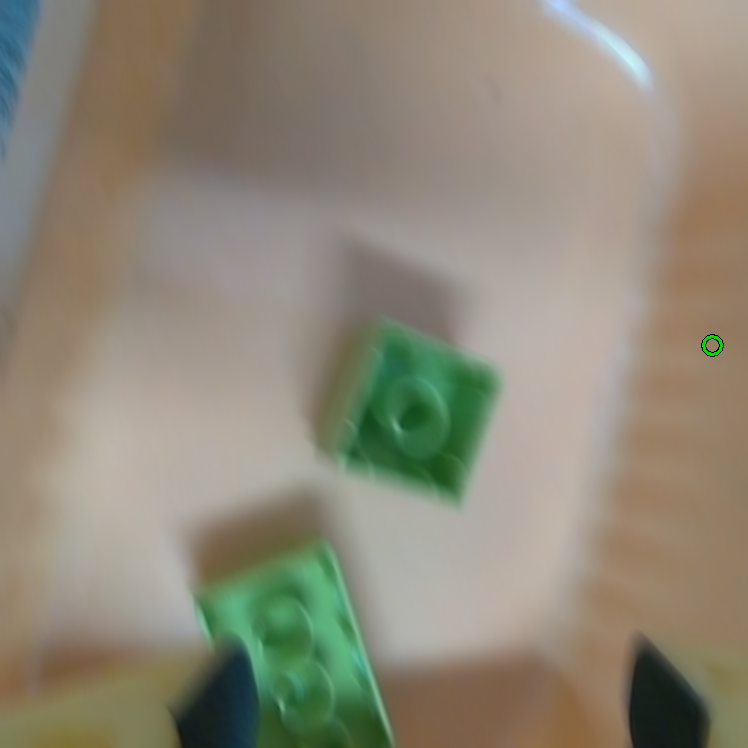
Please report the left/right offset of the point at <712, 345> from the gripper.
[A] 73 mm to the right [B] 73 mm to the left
A
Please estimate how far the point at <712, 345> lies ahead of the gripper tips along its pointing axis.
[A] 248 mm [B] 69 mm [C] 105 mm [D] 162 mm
C
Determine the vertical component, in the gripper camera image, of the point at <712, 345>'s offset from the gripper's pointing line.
8 mm up
